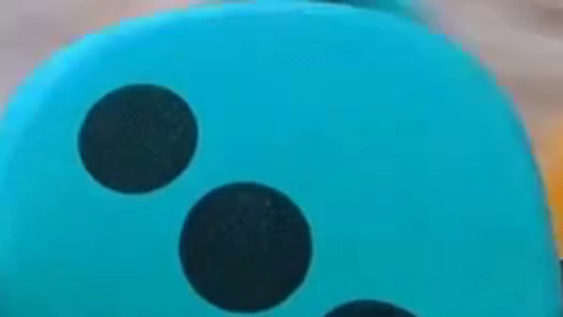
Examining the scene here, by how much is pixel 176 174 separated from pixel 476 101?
1.59 inches

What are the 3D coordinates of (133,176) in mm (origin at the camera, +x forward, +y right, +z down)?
(85, -18, 2)

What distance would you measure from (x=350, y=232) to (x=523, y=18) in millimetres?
303

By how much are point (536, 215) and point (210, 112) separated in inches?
1.66

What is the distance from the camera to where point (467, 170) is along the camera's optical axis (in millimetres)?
91

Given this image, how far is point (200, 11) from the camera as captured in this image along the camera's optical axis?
9.5cm

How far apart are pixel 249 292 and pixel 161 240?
1.2 centimetres

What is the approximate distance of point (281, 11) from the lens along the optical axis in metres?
0.096

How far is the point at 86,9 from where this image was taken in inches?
18.82

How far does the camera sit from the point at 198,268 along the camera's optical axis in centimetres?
8.2

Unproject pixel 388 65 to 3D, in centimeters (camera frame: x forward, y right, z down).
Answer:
(9.5, 1.4, -1.2)

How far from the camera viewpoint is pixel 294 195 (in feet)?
0.281

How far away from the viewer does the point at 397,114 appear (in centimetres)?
9.2

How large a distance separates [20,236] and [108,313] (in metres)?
0.015

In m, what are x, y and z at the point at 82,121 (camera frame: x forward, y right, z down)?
(0.087, -0.026, -0.005)

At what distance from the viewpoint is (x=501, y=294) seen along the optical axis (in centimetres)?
8.6

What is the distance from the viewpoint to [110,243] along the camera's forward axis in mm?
82

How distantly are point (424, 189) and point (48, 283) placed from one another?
47 millimetres
